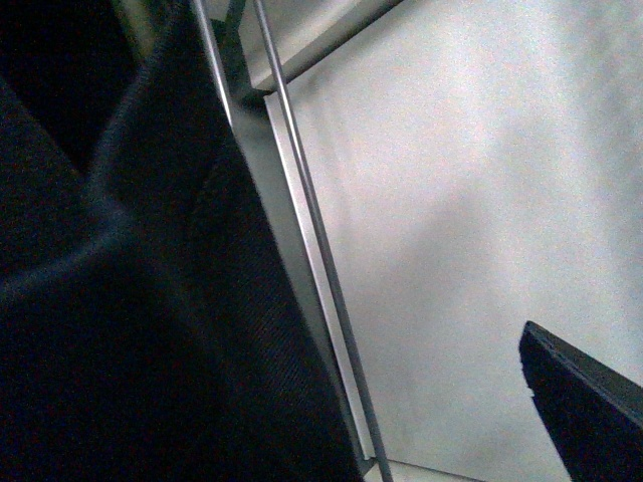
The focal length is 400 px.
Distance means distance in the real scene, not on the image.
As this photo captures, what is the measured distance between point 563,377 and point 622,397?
10mm

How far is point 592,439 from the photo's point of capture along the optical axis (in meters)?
0.077

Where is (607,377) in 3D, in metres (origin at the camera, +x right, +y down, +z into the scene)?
(0.055, 0.025, 0.076)

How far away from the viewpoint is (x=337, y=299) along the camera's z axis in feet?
2.719

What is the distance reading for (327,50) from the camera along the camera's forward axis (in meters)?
1.296

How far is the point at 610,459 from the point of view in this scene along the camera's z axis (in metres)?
0.073

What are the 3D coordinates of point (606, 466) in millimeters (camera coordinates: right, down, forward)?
(53, 41, 74)

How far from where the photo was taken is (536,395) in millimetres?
99

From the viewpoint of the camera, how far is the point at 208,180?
7.9cm

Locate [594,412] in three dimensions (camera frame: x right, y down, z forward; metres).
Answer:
(0.051, 0.031, 0.075)

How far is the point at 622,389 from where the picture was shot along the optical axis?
0.260 ft

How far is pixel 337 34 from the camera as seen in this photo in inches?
48.24

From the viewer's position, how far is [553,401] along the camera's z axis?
0.289 ft
